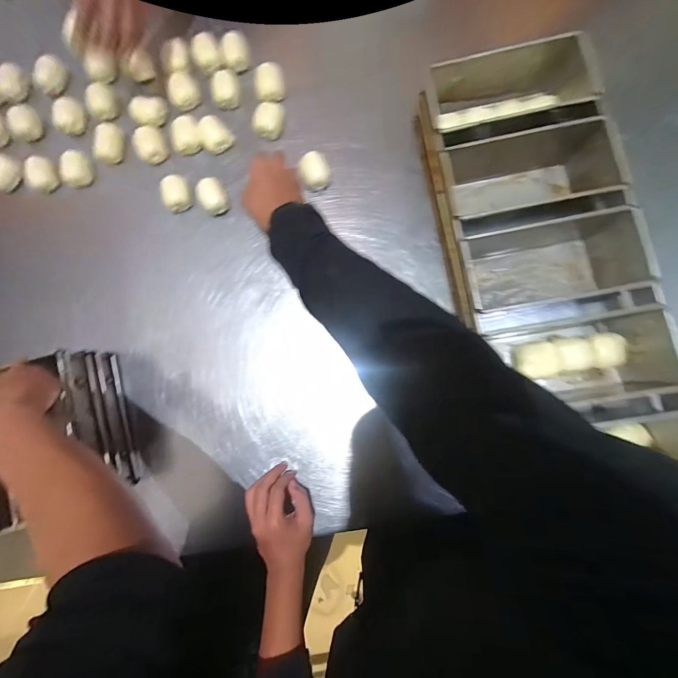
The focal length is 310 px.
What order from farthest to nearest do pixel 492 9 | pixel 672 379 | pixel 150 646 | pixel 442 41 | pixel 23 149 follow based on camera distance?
pixel 442 41 → pixel 492 9 → pixel 23 149 → pixel 672 379 → pixel 150 646

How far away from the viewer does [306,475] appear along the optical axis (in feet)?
1.522

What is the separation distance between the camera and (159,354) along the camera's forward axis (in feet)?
1.624

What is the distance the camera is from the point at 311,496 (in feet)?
1.503

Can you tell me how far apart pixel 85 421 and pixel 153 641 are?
10.65 inches

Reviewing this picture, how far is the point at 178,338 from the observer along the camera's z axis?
1.638 feet

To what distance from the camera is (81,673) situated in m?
0.256

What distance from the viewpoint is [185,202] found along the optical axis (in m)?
0.502

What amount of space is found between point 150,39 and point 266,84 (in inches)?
8.01

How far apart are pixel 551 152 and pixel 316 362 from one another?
18.96 inches

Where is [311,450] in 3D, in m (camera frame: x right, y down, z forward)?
(-0.042, 0.169, 0.473)

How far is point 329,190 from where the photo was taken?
497mm

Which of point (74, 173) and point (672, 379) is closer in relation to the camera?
point (672, 379)

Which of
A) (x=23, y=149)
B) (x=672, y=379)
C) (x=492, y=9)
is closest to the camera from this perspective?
(x=672, y=379)

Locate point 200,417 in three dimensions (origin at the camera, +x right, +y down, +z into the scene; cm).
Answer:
(-21.5, 12.2, 48.4)

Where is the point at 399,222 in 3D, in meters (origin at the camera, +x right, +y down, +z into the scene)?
(0.097, -0.187, 0.498)

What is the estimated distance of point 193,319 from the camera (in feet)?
1.643

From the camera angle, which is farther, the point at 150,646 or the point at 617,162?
the point at 617,162

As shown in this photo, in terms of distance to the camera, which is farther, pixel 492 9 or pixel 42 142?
pixel 492 9

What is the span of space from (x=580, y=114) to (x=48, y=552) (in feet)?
2.426

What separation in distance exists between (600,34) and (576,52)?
27.3 centimetres

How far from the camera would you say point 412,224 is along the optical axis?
0.496 meters

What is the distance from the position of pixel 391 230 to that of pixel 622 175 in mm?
290
